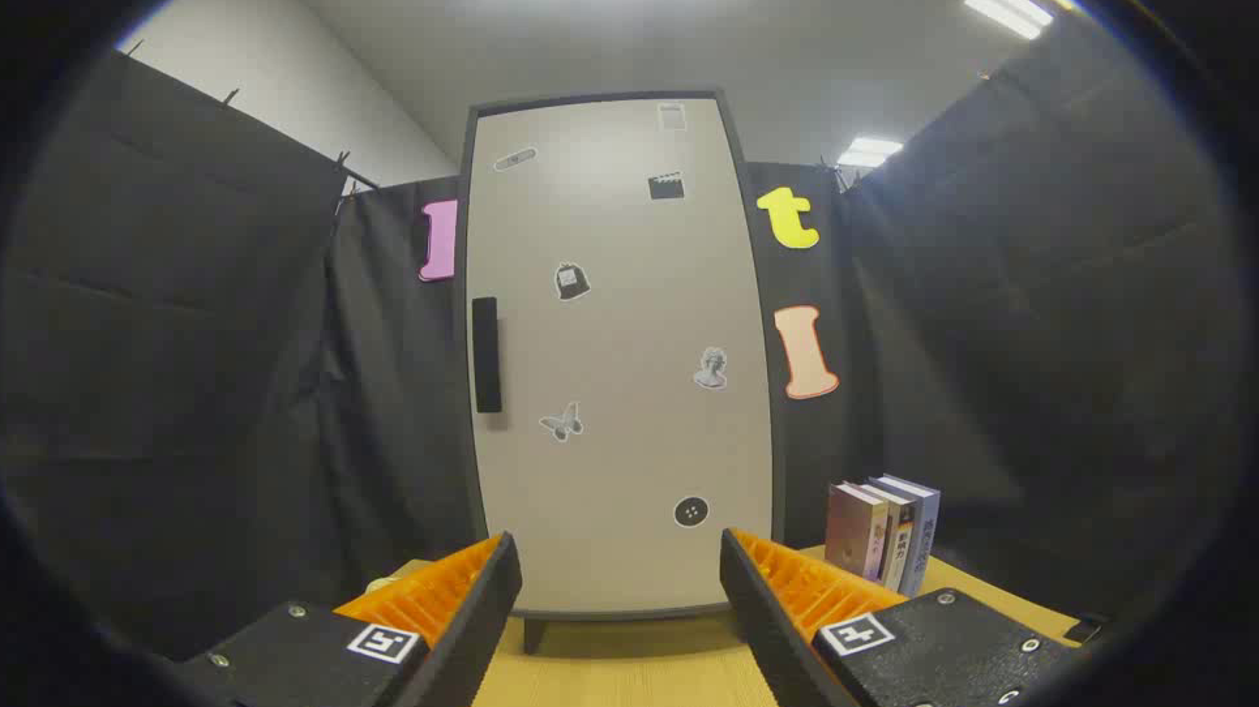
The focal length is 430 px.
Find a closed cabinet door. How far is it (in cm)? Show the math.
Position in the image: (617, 368)
Edge pixels: (470, 368), (767, 345)
Size in the image = sqrt((767 - 470)**2 + (368 - 345)**2) = 298 px
Physical size ~ 33.1 cm
Depth = focal length * physical size / size in the image = 430 * 33.1 / 298 = 47.8 cm
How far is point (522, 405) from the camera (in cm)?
46.8
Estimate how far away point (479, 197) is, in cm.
48.6
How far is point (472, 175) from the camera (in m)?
0.490
